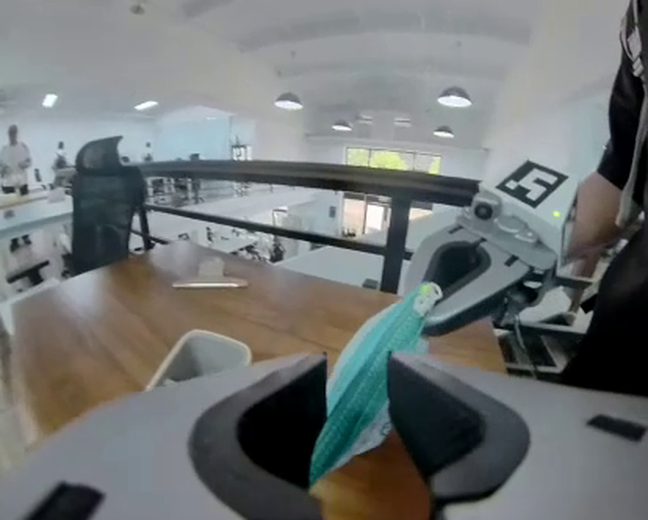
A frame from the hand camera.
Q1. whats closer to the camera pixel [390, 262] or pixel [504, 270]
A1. Pixel [504, 270] is closer.

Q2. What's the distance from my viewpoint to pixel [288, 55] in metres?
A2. About 3.76 m.

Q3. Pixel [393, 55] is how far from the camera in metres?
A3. Roughly 3.30 m from the viewpoint.

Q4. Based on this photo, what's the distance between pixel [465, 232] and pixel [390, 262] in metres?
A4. Looks like 0.48 m.

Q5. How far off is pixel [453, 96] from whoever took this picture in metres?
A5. The depth is 2.67 m.

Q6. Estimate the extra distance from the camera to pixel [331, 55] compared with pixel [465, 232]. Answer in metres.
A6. I'd say 3.41 m.

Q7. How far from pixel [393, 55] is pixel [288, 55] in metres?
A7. Close to 2.11 m.

